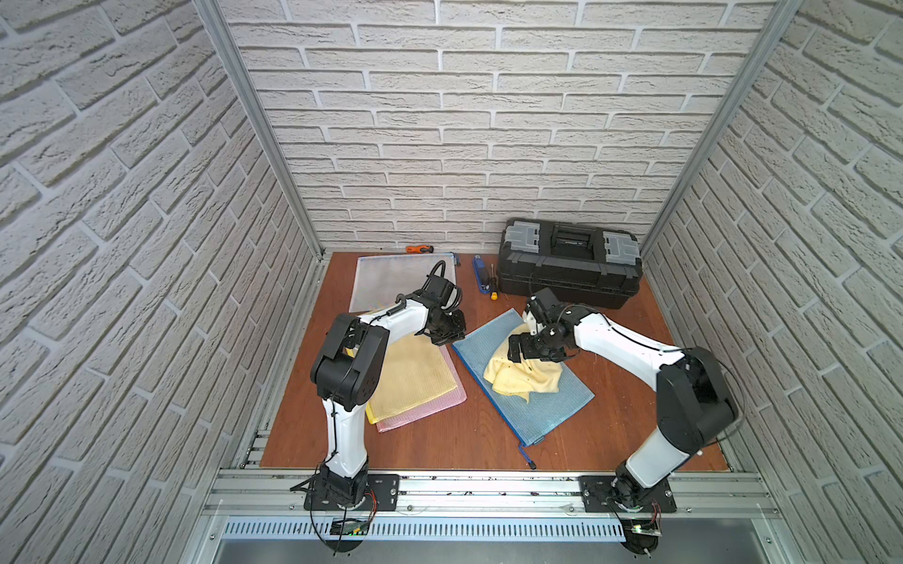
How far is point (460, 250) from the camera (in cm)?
125.8
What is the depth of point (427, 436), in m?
0.838
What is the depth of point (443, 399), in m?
0.908
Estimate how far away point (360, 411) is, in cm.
58.0
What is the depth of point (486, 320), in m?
1.046
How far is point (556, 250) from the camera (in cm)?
102.8
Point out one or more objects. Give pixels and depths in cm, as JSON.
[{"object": "orange handled screwdriver", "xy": [420, 248], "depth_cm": 123.1}]
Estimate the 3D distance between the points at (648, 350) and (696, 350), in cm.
6.1
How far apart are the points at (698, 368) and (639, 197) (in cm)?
75.4
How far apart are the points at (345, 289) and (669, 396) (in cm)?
93.9
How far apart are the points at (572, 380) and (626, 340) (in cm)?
40.4
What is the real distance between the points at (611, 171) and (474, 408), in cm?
79.7
